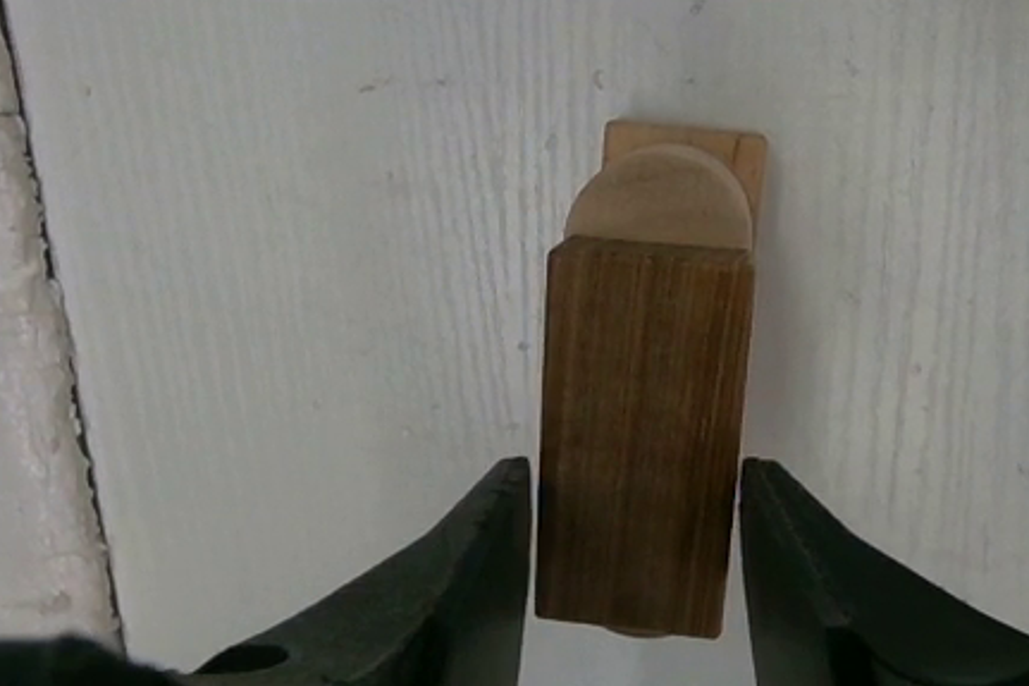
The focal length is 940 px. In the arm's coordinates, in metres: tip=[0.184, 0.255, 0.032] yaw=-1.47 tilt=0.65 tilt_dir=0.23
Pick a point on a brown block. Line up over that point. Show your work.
Brown block: pixel (645, 362)
Where the gripper would land: (643, 455)
Gap right in the picture ~ 0.001 m
Gap up in the picture ~ 0.018 m
Picture right, in the arm's axes = (cos(yaw), sin(yaw)) = (cos(-1.47), sin(-1.47)) = (0.101, -0.995)
Picture up, in the arm's axes = (-sin(yaw), cos(yaw)) = (0.995, 0.101)
Move = gap right * picture right + gap up * picture up = 0.001 * (0.101, -0.995) + 0.018 * (0.995, 0.101) = (0.018, 0.001) m
Target = tip + move = (0.184, 0.255) + (0.018, 0.001) = (0.202, 0.256) m
Length of the move = sqrt(0.018**2 + 0.001**2) = 0.018 m
Lined up to begin with (within 0.02 m)? 0.018 < 0.02, so yes
